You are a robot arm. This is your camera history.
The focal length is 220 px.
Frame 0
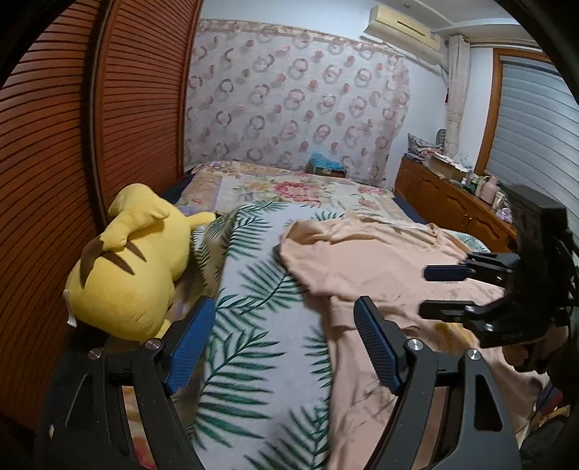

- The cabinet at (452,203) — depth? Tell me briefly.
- Roughly 140.7 centimetres.
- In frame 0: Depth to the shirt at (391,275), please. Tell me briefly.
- Approximately 28.4 centimetres.
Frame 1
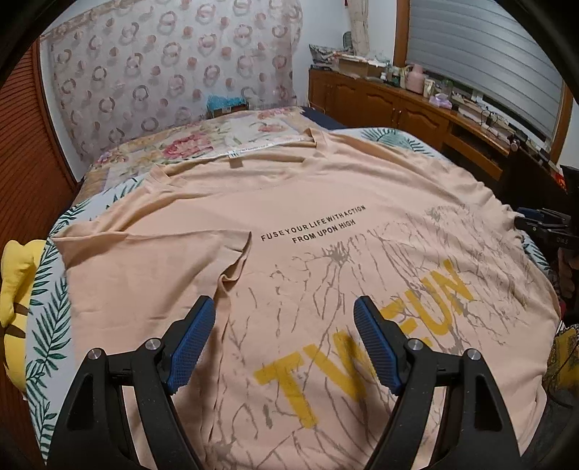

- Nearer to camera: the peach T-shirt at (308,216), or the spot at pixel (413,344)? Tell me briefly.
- It looks like the spot at pixel (413,344) is nearer.
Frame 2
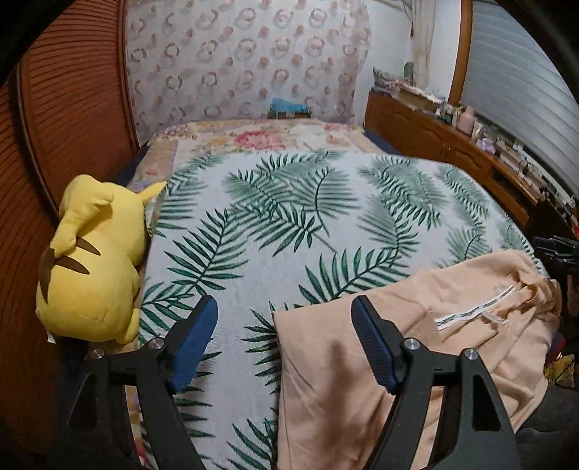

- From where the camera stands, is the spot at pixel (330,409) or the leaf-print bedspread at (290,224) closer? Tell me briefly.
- Looks like the spot at pixel (330,409).
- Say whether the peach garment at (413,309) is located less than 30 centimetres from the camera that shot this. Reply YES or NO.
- YES
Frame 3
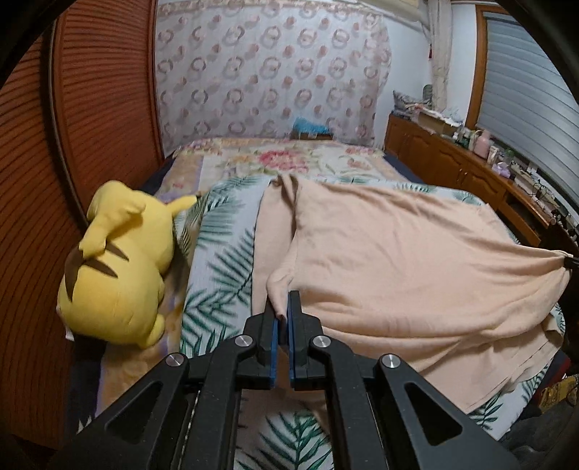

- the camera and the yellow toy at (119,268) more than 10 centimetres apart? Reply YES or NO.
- YES
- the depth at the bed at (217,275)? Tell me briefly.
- Close to 20.7 centimetres.
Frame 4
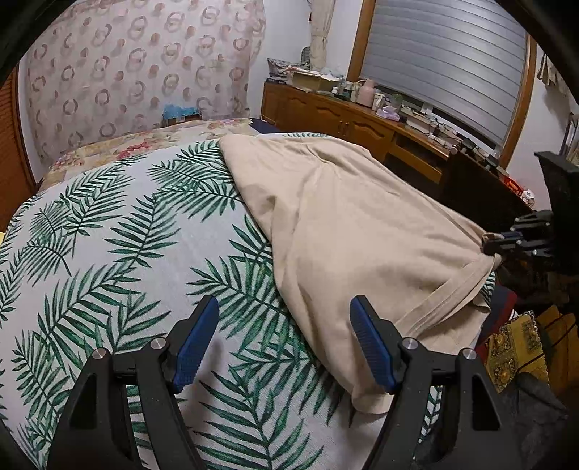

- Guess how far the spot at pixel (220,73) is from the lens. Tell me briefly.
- Depth: 151.8 centimetres.
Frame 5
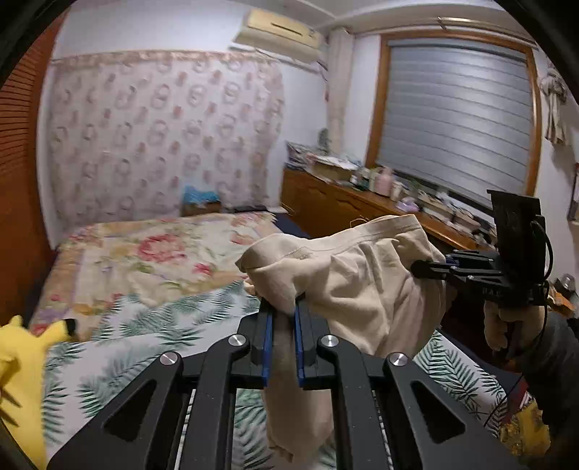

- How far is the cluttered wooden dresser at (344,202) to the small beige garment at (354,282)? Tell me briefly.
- Best guess: 162.4 centimetres.
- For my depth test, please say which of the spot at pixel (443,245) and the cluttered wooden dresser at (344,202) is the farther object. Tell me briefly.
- It's the cluttered wooden dresser at (344,202).
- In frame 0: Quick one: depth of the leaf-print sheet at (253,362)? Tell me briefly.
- Roughly 16.5 centimetres from the viewpoint.
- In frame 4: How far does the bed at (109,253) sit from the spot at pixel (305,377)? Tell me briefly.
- Just about 18.6 centimetres.
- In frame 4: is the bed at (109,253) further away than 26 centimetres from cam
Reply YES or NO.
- NO
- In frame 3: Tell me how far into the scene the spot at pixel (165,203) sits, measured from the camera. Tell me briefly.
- 63.4 centimetres.
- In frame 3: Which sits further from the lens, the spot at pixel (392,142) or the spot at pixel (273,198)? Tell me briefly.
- the spot at pixel (392,142)
